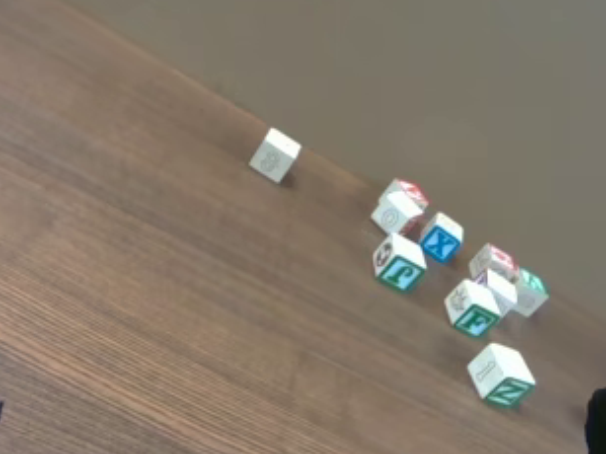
the pale wooden cube located at (470, 301) width (real) - 1.6 inches
the green-faced cube located at (502, 376) breadth - 1.7 inches
